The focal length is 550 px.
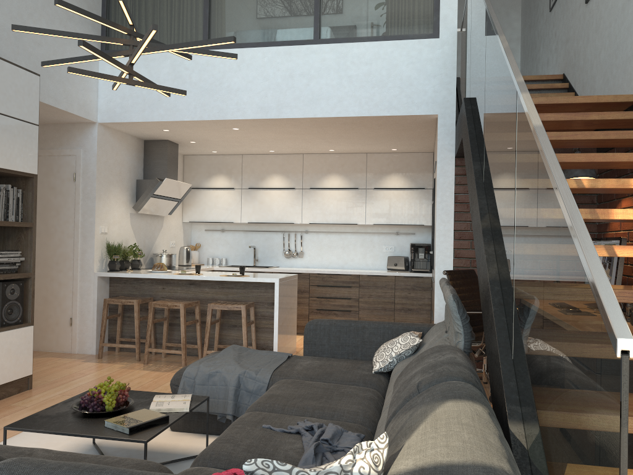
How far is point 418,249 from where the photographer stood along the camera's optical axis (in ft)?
22.7

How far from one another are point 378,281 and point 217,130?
8.84ft

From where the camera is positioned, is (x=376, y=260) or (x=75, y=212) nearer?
(x=75, y=212)

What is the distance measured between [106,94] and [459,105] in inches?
142

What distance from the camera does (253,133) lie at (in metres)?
6.07

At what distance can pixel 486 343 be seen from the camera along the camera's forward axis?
7.48 feet

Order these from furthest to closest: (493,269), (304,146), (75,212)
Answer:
(304,146) > (75,212) > (493,269)

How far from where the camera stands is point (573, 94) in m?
5.49

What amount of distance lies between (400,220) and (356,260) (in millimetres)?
879

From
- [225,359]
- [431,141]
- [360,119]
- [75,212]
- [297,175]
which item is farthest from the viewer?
[297,175]

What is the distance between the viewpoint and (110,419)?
8.24ft

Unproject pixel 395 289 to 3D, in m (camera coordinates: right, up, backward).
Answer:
(0.99, -0.65, -6.87)

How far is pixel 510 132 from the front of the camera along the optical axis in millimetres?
2023

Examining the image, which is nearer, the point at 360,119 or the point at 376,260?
the point at 360,119

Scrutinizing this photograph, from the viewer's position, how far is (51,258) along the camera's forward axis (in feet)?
18.9

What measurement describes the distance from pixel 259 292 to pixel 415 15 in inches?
121

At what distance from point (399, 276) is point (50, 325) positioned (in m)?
4.02

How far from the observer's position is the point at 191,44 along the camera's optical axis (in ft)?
8.69

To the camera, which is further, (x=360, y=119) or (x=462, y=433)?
(x=360, y=119)

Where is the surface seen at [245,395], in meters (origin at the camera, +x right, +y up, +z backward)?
(-0.42, -0.94, -3.27)

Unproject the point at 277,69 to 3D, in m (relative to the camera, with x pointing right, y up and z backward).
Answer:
(-0.38, 1.63, -5.32)

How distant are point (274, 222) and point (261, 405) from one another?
491cm

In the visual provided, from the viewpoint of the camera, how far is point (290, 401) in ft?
8.92
